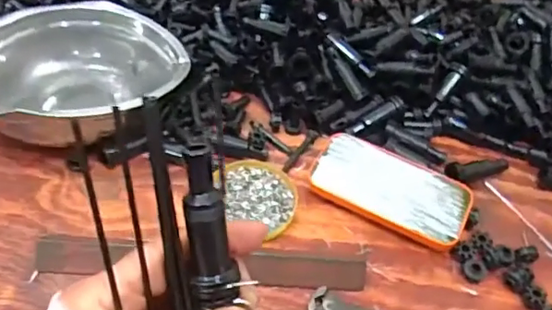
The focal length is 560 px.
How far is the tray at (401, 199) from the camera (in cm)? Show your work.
Endpoints: (319, 156), (466, 224)
Actual size ≈ 15.0 cm
Apparent size = sqrt((466 - 319)^2 + (224 - 156)^2) = 162 px
Depth = focal length * actual size / apparent size = 560 * 15.0 / 162 = 51.9 cm
